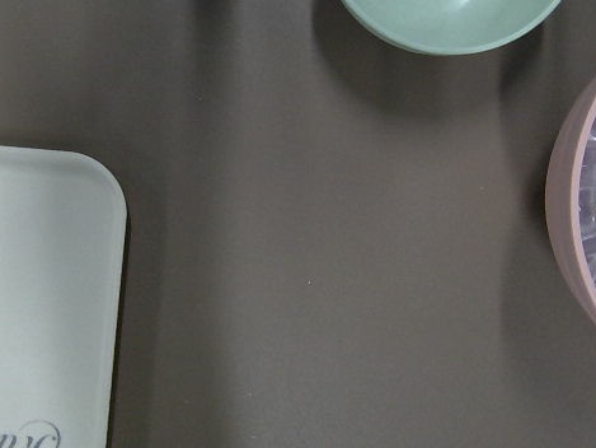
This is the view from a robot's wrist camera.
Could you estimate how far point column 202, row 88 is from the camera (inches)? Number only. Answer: 13.4
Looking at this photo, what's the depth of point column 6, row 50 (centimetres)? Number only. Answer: 33.4
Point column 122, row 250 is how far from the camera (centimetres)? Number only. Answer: 34.3
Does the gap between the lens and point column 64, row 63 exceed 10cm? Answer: yes
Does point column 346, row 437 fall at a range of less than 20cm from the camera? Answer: no
